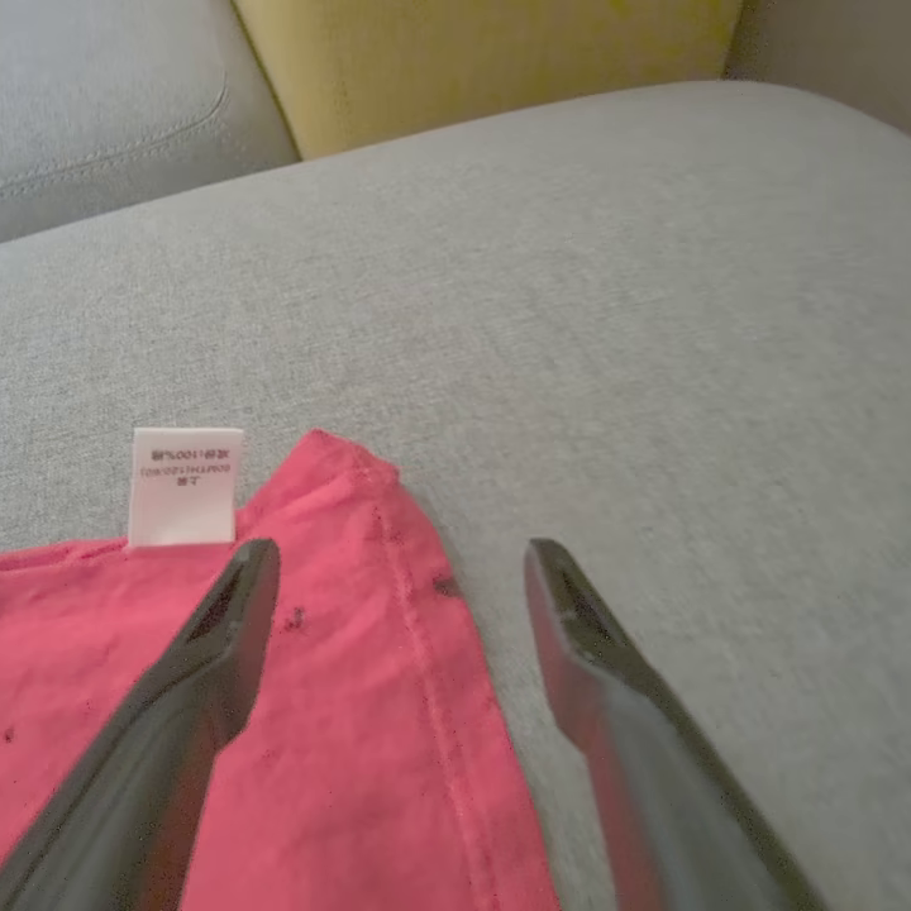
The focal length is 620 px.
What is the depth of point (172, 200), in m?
0.306
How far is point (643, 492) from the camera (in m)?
0.173
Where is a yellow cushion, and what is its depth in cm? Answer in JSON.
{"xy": [389, 67], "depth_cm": 37.5}
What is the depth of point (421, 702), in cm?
14.1
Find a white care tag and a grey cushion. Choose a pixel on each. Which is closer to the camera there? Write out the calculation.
White care tag: pixel (170, 516), depth ≈ 17.0 cm
Grey cushion: pixel (710, 346), depth ≈ 19.9 cm
Comparison: 17.0 < 19.9
Closer to the camera: white care tag
